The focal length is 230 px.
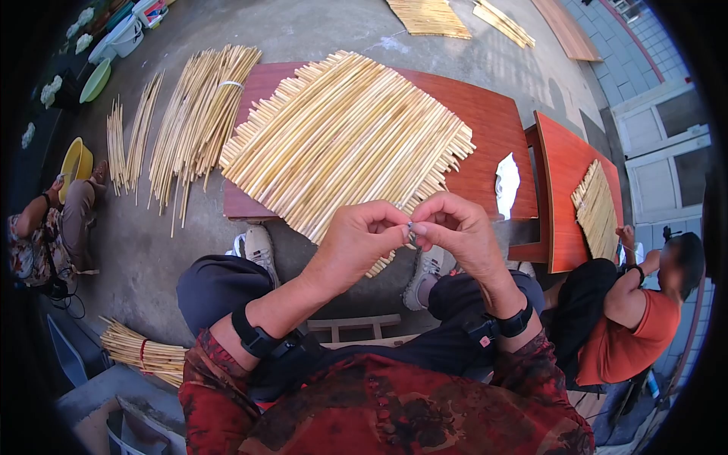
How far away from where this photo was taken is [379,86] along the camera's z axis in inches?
20.86

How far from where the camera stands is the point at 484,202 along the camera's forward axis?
58.4 centimetres

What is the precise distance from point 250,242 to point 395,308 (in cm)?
48.8

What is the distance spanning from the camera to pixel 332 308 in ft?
2.247

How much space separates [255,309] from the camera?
207 millimetres

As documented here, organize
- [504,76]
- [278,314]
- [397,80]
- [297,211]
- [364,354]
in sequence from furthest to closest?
[504,76]
[397,80]
[297,211]
[364,354]
[278,314]

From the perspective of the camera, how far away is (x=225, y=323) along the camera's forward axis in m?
0.203

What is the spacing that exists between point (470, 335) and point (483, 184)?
0.457 m

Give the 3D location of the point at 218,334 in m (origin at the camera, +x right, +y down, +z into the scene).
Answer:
(-0.160, 0.119, 0.198)

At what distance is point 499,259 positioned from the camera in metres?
0.221

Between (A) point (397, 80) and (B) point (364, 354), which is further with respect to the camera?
(A) point (397, 80)

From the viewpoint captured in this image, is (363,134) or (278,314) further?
(363,134)

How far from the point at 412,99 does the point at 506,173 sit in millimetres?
335

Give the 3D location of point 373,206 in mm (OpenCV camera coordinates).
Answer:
(9, -18, 228)

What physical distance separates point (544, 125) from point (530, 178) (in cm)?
20.8

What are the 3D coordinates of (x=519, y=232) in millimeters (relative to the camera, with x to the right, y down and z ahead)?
(641, 28, 814)

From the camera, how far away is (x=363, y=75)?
1.734 feet

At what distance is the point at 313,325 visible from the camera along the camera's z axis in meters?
0.646

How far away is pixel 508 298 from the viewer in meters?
0.232

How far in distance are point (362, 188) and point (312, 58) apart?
2.159 ft

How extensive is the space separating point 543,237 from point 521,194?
171mm

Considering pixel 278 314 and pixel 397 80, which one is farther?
pixel 397 80

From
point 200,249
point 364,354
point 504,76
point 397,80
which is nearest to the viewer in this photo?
point 364,354
